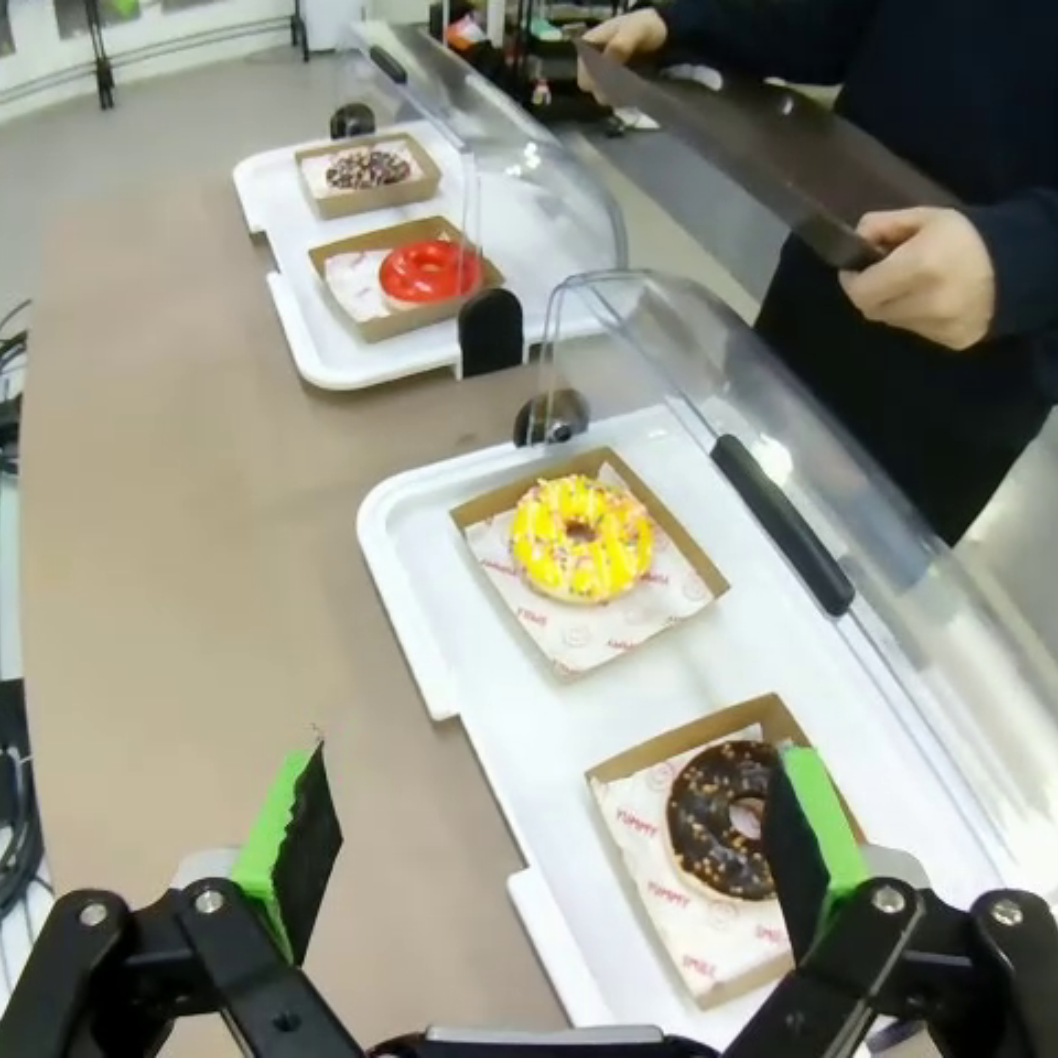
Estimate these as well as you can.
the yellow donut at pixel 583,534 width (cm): 9.0
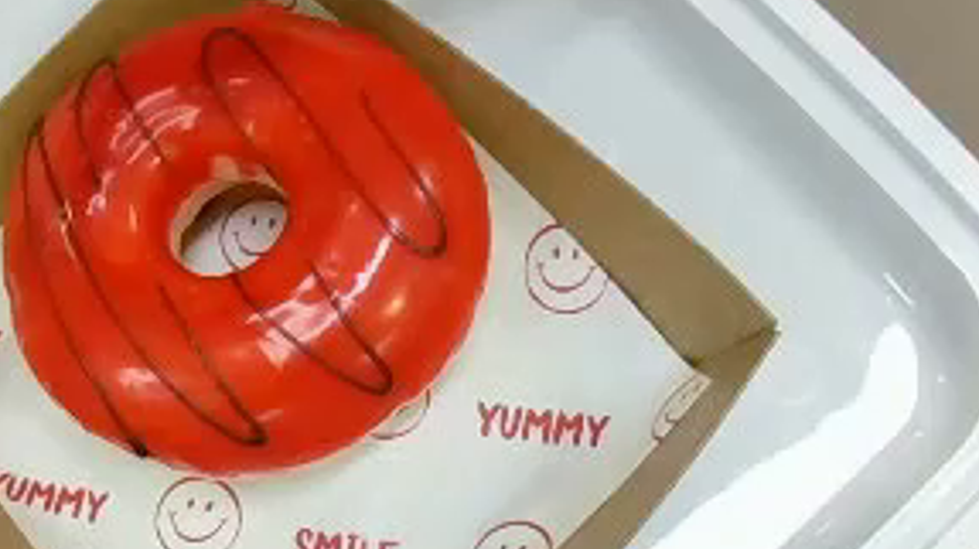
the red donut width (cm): 9.0
